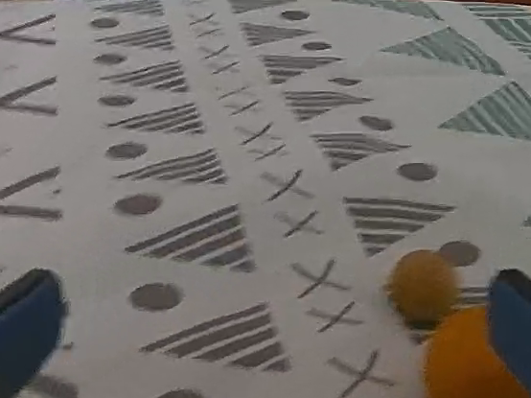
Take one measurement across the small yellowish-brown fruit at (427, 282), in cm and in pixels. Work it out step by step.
Real size ~ 2.7 cm
Endpoints: (397, 312), (449, 261)
Size in the image = sqrt((449 - 397)**2 + (312 - 261)**2) = 73 px
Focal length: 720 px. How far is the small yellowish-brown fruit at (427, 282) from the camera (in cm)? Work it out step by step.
Distance from the camera = focal length * real size / size in the image = 720 * 2.7 / 73 = 26.6 cm
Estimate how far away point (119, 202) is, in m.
0.29
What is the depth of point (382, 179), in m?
0.32
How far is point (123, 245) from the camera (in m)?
0.27
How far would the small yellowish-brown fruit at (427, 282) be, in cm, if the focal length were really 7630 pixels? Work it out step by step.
Distance from the camera = focal length * real size / size in the image = 7630 * 2.7 / 73 = 282.2 cm
